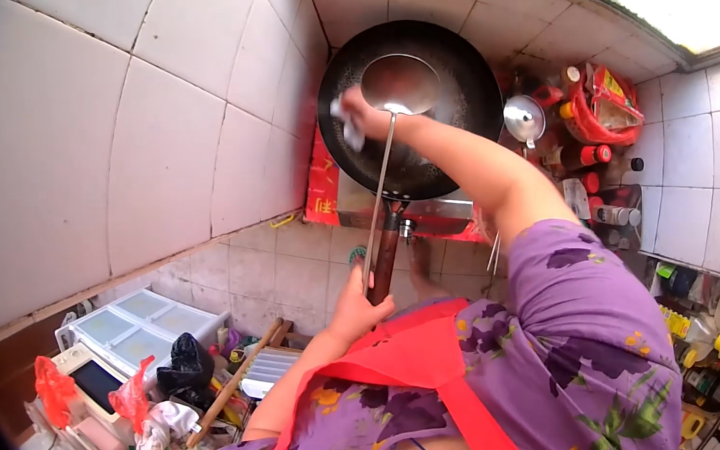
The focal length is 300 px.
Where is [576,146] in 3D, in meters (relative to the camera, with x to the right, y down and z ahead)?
(0.517, -0.180, 0.556)

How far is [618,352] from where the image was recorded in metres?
0.108

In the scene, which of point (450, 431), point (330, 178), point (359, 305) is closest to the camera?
point (450, 431)

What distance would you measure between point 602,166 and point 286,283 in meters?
1.290

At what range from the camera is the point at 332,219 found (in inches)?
29.43

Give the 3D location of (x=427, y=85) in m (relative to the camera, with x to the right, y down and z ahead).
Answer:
(0.089, -0.188, 0.363)

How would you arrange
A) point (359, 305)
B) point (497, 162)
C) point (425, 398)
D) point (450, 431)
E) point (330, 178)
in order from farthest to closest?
point (330, 178), point (359, 305), point (497, 162), point (425, 398), point (450, 431)

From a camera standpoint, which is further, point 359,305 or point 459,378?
point 359,305

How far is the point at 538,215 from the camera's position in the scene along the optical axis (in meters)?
0.288

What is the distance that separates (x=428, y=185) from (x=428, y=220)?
0.119m

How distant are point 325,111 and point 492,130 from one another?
31.3cm

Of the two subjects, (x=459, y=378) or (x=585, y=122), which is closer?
(x=459, y=378)

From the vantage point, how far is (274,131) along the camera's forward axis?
0.446 meters

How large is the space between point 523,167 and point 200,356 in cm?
105.4

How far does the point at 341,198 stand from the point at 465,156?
1.059ft

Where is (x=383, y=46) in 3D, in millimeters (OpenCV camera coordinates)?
(36, -334, 484)

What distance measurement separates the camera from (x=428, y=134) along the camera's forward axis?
41.1 centimetres

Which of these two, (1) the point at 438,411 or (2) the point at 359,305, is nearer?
(1) the point at 438,411

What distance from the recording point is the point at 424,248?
1264 millimetres

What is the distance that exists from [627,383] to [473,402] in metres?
0.118

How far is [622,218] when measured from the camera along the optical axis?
477 mm

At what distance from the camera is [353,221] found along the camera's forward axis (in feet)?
2.208

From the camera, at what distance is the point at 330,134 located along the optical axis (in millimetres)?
505
